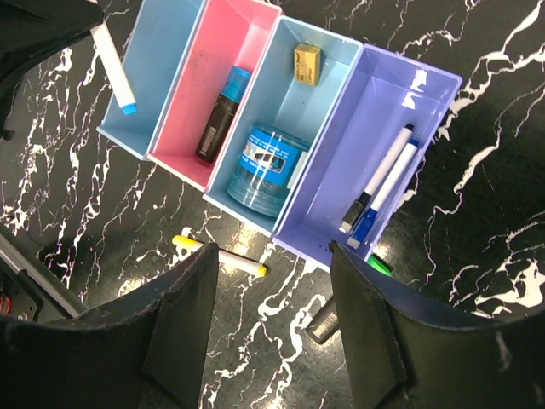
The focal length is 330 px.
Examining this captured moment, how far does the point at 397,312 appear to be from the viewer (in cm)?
7.4

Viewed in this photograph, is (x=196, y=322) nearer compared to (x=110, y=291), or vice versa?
(x=196, y=322)

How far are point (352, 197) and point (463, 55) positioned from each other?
154 mm

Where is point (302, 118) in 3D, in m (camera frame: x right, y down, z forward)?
(0.027, -0.091, 0.336)

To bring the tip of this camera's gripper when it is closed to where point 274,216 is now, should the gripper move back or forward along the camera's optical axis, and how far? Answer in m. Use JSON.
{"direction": "forward", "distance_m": 0.153}

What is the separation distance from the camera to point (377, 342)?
0.268 ft

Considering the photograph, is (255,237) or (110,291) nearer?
(255,237)

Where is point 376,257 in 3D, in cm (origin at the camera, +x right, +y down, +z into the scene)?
(9.8, 4.8, 32.2)

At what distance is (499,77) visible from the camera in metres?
0.276

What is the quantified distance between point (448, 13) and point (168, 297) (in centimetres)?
33.0

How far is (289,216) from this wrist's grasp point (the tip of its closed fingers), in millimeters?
137

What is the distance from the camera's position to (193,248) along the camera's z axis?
39.2 cm

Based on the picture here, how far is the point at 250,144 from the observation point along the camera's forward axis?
0.961 ft

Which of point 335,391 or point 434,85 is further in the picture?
point 335,391

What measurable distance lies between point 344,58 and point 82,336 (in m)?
0.305

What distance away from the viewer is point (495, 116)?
279mm

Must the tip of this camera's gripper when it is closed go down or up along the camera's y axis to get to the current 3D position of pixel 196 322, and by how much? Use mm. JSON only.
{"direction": "down", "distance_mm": 18}

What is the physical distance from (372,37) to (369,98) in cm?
5.9

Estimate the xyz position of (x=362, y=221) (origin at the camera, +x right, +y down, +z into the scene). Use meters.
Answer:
(0.080, 0.012, 0.310)

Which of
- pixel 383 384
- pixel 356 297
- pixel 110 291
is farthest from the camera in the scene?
pixel 110 291

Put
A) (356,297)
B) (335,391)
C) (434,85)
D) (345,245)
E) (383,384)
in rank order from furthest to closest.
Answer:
(335,391), (345,245), (434,85), (356,297), (383,384)

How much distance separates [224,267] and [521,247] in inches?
11.45

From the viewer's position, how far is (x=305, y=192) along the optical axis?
0.294 metres

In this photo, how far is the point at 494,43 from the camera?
0.276 meters

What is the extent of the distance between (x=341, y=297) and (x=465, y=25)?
11.12 inches

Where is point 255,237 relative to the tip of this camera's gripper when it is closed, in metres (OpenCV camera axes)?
(-0.021, 0.013, 0.221)

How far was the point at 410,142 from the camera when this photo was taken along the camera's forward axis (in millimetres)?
297
